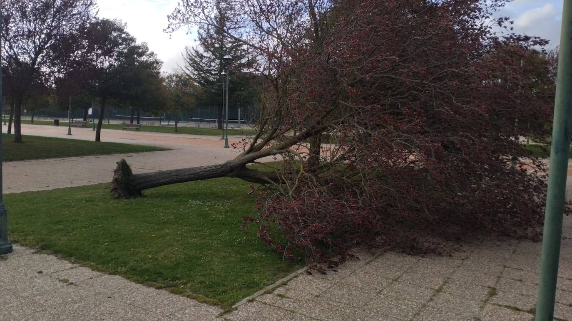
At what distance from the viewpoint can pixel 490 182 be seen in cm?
651

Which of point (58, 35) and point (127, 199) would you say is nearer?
point (127, 199)

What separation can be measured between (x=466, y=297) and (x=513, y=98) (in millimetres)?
3711

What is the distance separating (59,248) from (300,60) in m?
4.39

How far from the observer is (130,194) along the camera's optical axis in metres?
8.92

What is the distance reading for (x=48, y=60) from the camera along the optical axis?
765 inches

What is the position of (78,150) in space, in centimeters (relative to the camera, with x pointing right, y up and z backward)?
(-895, 44, -2008)

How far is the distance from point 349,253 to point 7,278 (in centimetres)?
381

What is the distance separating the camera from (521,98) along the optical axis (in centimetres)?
705

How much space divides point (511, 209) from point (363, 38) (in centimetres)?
323

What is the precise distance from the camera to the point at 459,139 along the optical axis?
620 centimetres

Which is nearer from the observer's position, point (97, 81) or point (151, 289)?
point (151, 289)

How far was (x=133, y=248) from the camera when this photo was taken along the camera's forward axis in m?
5.79

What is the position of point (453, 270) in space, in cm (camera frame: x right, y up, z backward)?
(195, -127, -542)

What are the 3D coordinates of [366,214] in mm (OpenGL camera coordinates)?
(986, -661, -5680)

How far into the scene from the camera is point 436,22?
23.0 feet

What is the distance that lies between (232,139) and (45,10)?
17454 mm

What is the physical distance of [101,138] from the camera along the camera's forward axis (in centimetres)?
3092

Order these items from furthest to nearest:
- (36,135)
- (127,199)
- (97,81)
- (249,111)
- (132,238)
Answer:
1. (36,135)
2. (97,81)
3. (249,111)
4. (127,199)
5. (132,238)

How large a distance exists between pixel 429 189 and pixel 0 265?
5238mm

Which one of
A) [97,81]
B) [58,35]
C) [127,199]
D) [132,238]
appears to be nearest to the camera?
[132,238]

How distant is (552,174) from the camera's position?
276cm

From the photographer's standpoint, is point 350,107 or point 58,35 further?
point 58,35
